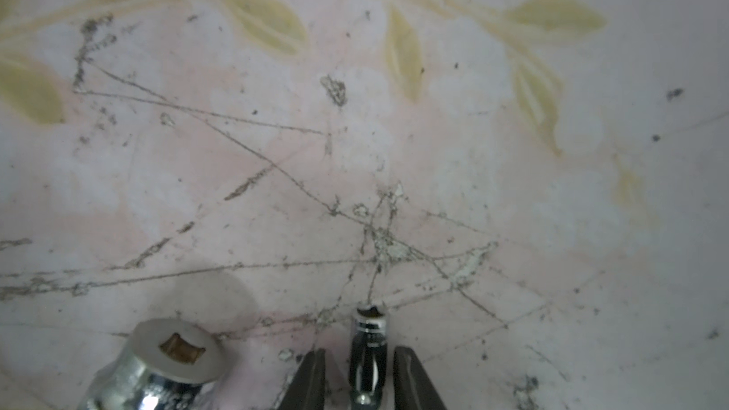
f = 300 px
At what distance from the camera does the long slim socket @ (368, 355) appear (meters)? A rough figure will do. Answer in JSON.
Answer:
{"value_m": 0.09}
